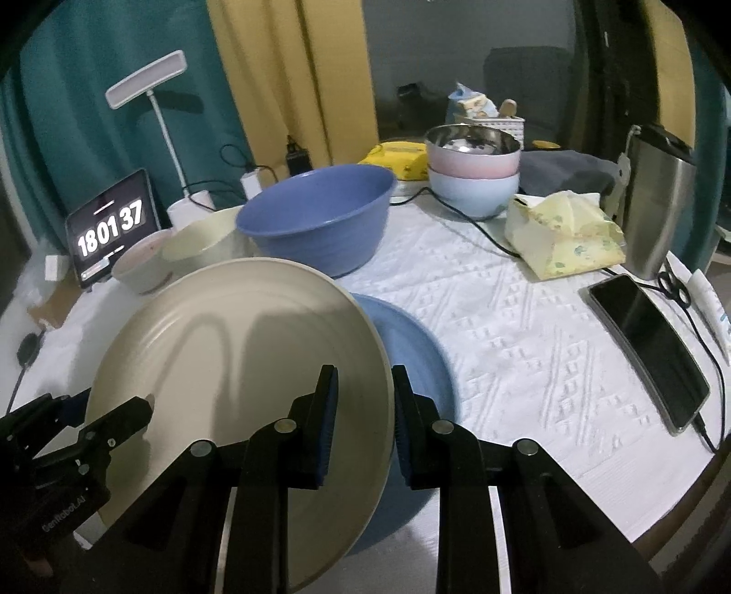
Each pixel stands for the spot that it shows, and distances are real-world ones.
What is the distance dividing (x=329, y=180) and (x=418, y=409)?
29.8 centimetres

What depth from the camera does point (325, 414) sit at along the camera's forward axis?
0.09 meters

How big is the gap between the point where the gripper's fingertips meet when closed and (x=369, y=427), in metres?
0.03

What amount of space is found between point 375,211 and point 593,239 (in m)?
0.21

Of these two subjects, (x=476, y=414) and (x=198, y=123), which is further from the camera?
(x=198, y=123)

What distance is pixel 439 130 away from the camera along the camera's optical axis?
30.7 cm

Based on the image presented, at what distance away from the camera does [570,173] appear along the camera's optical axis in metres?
0.29

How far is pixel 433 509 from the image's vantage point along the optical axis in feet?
0.39

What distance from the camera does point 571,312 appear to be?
0.20 metres

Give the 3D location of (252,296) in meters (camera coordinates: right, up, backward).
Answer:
(-0.070, 0.001, -0.171)

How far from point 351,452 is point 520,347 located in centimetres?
14.9

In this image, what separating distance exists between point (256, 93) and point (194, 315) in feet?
1.27

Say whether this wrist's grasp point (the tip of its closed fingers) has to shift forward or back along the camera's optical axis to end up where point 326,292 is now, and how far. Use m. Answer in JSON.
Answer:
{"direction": "forward", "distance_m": 0.021}

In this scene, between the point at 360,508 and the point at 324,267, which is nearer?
the point at 360,508

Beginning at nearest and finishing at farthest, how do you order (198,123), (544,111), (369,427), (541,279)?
(369,427)
(541,279)
(198,123)
(544,111)

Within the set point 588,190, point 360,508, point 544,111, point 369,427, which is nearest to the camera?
point 360,508

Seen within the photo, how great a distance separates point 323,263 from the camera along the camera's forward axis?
9.70 inches

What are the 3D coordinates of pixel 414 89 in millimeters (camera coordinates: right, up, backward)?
(134, 533, -567)

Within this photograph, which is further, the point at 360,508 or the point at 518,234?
the point at 518,234

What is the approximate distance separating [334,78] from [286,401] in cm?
44.8

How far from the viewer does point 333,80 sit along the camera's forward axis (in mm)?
345

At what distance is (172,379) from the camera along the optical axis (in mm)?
143

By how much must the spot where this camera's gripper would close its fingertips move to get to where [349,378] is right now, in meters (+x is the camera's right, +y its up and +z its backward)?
(-0.007, -0.001, 0.001)

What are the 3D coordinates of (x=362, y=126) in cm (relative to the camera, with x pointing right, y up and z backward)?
(0.0, 29.3, -41.9)

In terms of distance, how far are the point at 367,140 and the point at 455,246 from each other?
0.28 meters

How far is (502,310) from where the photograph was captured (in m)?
0.21

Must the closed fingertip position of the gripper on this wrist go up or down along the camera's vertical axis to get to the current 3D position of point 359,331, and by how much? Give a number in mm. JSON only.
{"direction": "up", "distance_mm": 21}
